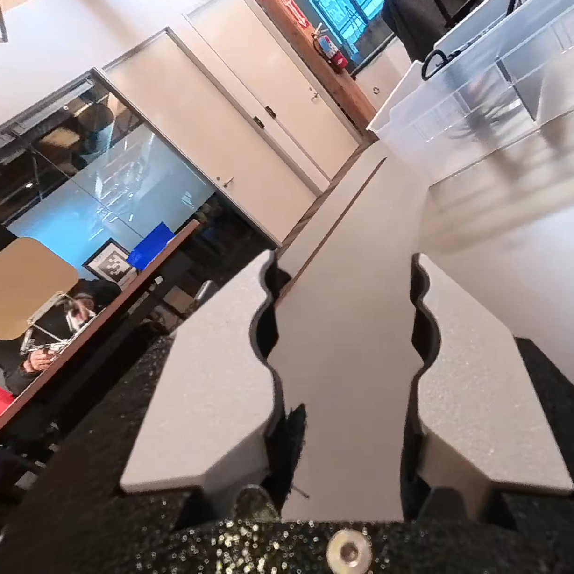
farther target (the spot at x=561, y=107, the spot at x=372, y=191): The spot at x=372, y=191.
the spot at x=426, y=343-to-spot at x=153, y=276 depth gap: 66 inches.
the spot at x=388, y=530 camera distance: 2 inches.
